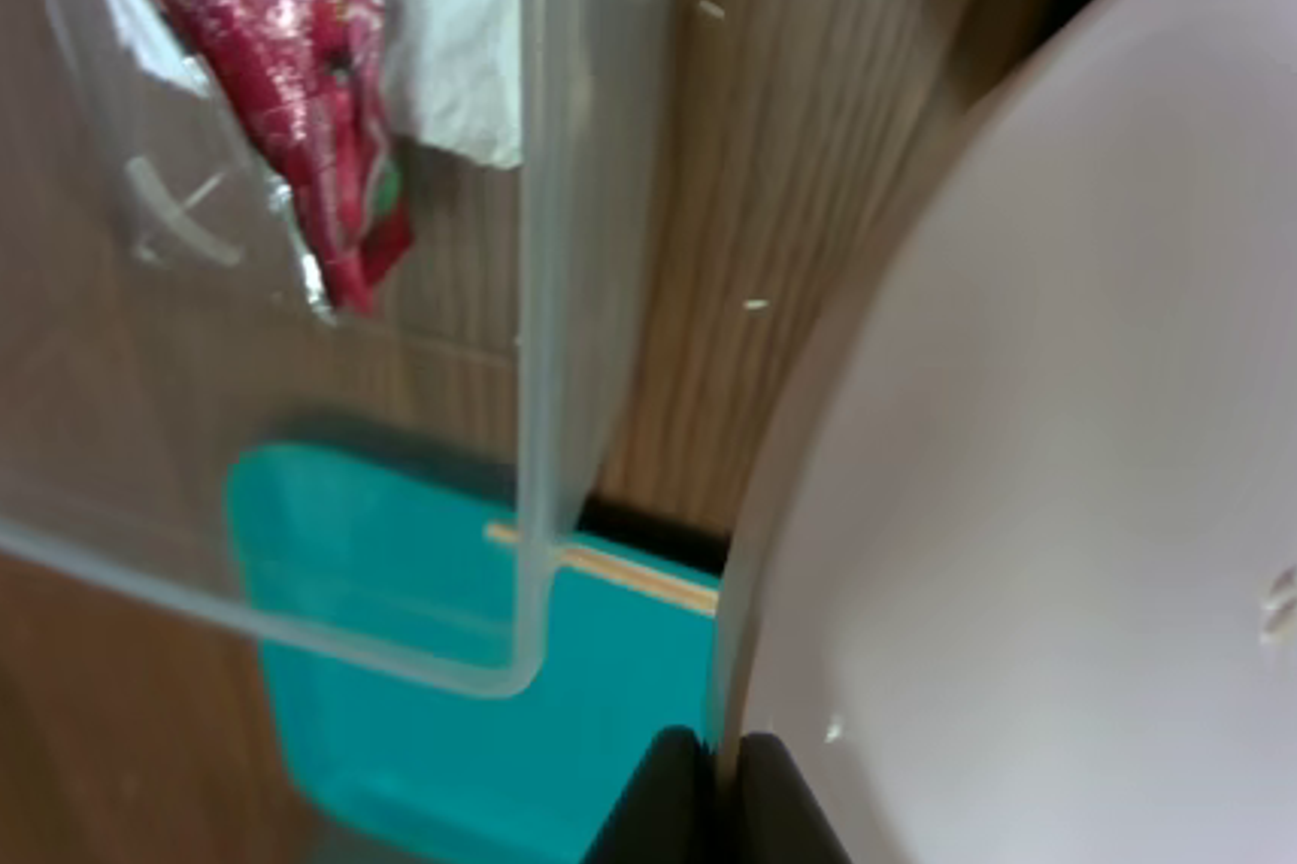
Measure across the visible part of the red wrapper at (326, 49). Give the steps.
Real span ≈ 3.8 cm
Opposite edges: (233, 106), (381, 16)
Apparent span = √((381 - 233)² + (106 - 16)²) = 173 px
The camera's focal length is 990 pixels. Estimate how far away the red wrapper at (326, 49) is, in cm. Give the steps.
Depth = focal length · real span / apparent span = 990 · 3.8 / 173 = 21.7 cm
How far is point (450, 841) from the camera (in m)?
0.531
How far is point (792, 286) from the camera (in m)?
0.251
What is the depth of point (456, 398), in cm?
31.0
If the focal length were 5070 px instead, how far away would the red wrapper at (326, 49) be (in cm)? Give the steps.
Depth = focal length · real span / apparent span = 5070 · 3.8 / 173 = 111.4 cm
